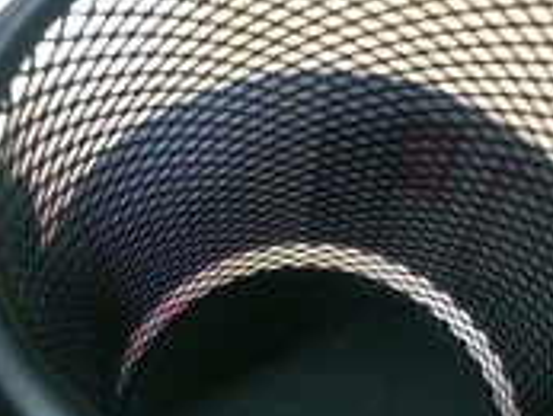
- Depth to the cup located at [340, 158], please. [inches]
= 5
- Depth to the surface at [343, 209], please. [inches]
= 6
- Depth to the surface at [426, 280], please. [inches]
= 6
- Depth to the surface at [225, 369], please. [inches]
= 5
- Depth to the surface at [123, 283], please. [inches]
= 5
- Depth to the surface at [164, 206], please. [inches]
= 5
